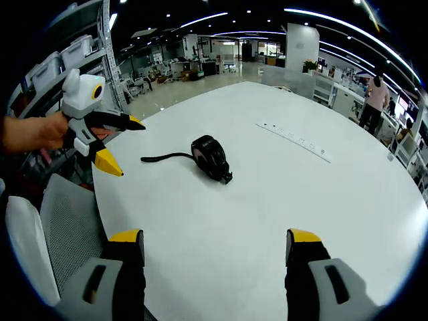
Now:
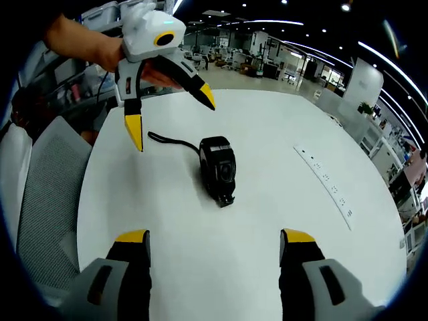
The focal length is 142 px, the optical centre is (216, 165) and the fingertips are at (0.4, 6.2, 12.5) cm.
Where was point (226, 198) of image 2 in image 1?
[226, 176]
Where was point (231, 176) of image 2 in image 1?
[223, 158]
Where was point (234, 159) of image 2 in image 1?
[220, 146]
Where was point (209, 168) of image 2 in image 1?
[207, 159]
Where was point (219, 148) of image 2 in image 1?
[207, 143]
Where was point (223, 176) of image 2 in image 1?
[218, 160]
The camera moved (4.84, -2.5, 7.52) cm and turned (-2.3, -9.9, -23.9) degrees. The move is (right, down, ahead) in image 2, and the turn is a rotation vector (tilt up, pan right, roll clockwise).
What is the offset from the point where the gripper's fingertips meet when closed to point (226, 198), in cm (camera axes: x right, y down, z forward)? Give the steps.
Match in image 1: (226, 176)
Lens distortion: small
With the camera's turn undone = (226, 176) rotated by (2.3, 9.9, 23.9) degrees = (246, 179)
Parallax in x = 246 - 226 = 20 px
Pixels from centre = 246 - 216 = 30 px
Depth = (focal length * move right - pixels from centre * move ahead) / parallax = (142 * 4.84 - 30 * 7.52) / 20 = (687.28 - 225.6) / 20 = 461.68 / 20 = 23.1 cm
Right of the camera ~ 1.7 cm
Down from the camera ~ 5.6 cm
Offset = (right, down, depth) - fingertips = (1.7, 5.6, 23.1) - (0.4, 6.2, 12.5) = (1.3, -0.6, 10.6) cm
Between the fingers? no
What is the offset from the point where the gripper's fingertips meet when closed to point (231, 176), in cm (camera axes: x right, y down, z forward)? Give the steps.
Match in image 1: (223, 158)
Lens distortion: small
With the camera's turn undone = (223, 158) rotated by (2.3, 9.9, 23.9) degrees = (251, 161)
Parallax in x = 251 - 231 = 20 px
Pixels from centre = 251 - 216 = 35 px
Depth = (focal length * move right - pixels from centre * move ahead) / parallax = (142 * 4.84 - 35 * 7.52) / 20 = (687.28 - 263.2) / 20 = 424.08 / 20 = 21.2 cm
Right of the camera = (x - centre x) * depth / focal length = (231 - 216) * 21.2 / 142 = 2.2 cm
Down from the camera = (y - centre y) * depth / focal length = (176 - 165) * 21.2 / 142 = 1.6 cm
Offset = (right, down, depth) - fingertips = (2.2, 1.6, 21.2) - (0.4, 6.2, 12.5) = (1.8, -4.6, 8.7) cm
Between the fingers? no
